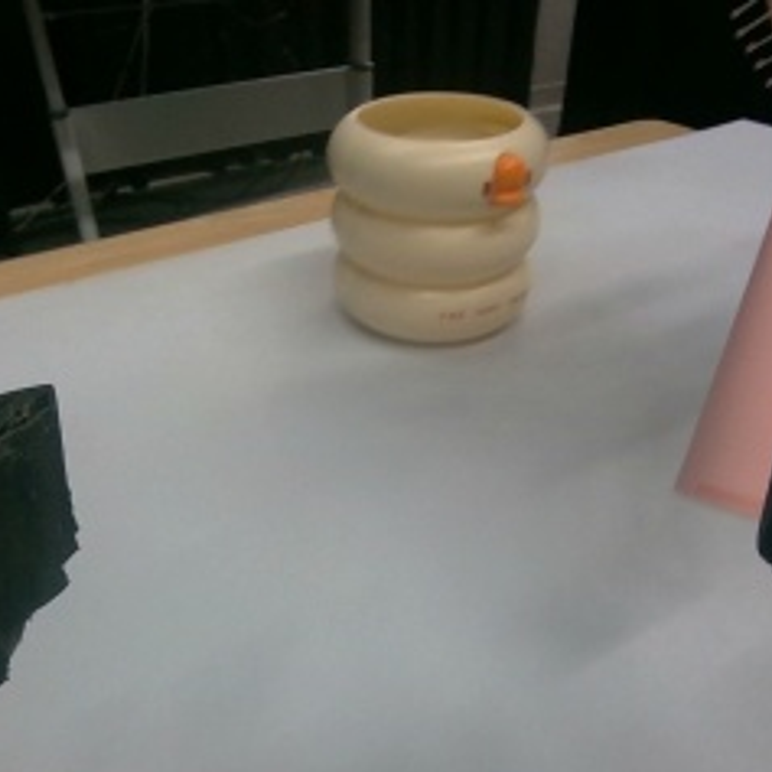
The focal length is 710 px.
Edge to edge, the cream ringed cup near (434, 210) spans 9.5 cm.
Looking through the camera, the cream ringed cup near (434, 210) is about 30.8 cm away.
